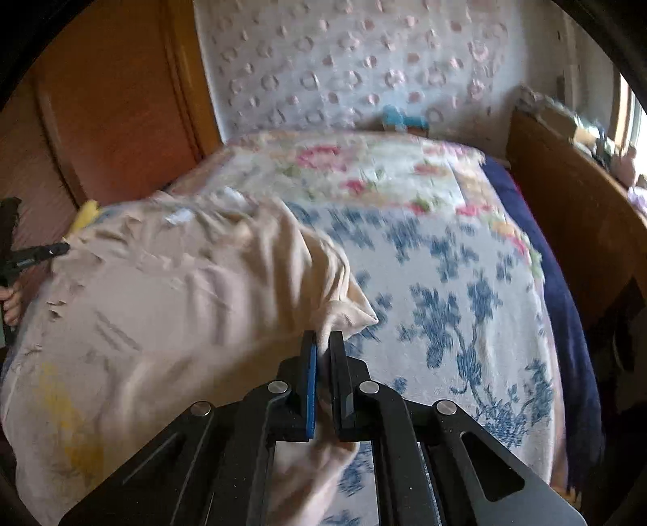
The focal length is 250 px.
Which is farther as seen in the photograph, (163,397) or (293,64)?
(293,64)

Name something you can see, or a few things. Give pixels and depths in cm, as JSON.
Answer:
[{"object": "bedspread", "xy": [465, 291], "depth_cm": 15.3}]

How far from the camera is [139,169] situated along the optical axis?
2.606 feet

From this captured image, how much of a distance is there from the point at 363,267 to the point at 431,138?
71.02 inches

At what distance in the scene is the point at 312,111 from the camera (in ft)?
5.394

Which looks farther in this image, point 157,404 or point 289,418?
point 157,404

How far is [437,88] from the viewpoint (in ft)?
4.140

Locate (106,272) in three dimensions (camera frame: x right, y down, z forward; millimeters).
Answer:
(-237, -5, 202)

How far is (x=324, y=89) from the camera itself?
4.895ft

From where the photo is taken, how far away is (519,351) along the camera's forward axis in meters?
0.117

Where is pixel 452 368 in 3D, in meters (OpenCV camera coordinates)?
(0.073, 0.051, 0.120)

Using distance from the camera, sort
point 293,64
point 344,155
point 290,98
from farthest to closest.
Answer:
point 290,98 > point 293,64 > point 344,155

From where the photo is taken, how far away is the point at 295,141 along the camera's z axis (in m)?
1.130

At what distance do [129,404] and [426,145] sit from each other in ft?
4.306

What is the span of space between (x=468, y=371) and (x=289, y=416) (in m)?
0.105

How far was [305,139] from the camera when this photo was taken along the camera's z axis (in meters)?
1.148

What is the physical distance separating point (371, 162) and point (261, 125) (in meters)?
1.409

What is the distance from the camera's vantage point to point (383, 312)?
0.150 m
